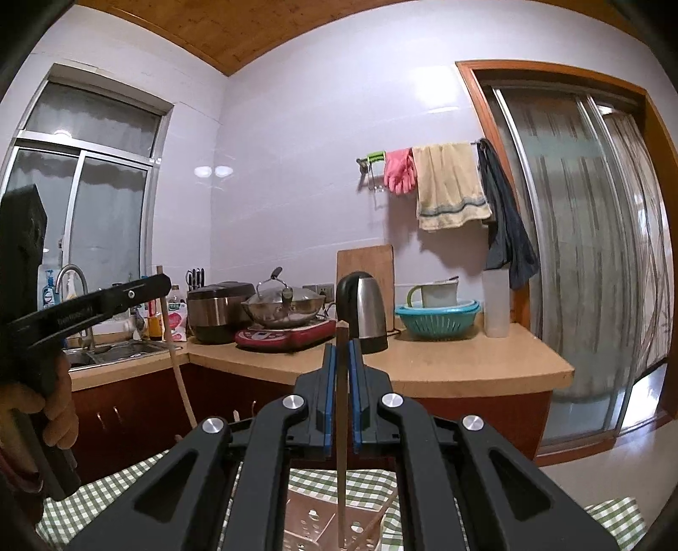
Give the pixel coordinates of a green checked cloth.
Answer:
(126, 483)

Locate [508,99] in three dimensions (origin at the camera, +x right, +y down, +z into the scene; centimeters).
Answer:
(95.7, -106.1, 95.4)

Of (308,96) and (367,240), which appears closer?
(367,240)

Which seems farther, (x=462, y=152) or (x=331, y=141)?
(x=331, y=141)

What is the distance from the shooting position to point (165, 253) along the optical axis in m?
1.276

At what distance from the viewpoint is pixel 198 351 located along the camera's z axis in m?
0.835

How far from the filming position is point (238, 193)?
146.4cm

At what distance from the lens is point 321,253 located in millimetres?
1220

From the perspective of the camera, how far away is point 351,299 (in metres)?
0.710

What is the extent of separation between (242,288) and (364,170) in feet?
2.503

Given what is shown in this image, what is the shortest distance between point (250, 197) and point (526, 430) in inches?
64.02

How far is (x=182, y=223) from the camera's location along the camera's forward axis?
1.384 meters

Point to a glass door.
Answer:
(593, 262)

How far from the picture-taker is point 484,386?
41.9cm

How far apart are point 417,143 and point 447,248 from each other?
0.501m

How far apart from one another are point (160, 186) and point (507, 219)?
179.3cm

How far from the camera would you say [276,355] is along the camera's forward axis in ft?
2.495

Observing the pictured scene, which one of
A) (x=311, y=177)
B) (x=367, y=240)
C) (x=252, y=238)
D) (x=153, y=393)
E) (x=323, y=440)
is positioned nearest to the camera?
(x=323, y=440)

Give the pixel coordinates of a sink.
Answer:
(115, 352)

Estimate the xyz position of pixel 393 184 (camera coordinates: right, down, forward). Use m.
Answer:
(0.207, -0.391, 0.936)
